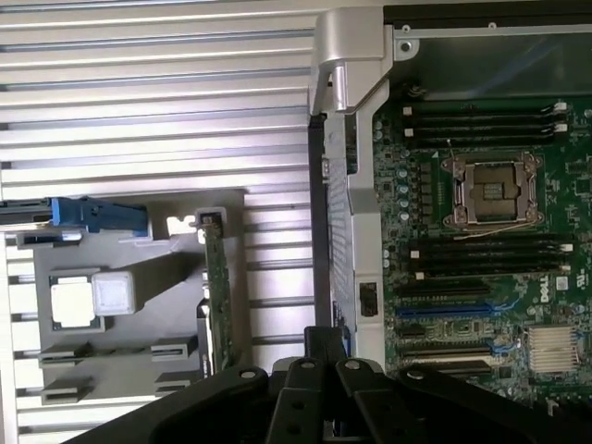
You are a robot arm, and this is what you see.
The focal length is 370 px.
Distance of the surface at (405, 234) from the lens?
approx. 35.8 centimetres

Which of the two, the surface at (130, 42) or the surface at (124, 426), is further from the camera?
the surface at (130, 42)

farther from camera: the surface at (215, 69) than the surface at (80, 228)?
yes

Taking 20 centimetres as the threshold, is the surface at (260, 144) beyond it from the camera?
yes

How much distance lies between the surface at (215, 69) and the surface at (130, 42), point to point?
approx. 9.2 centimetres

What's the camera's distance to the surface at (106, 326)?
approx. 36.9 centimetres

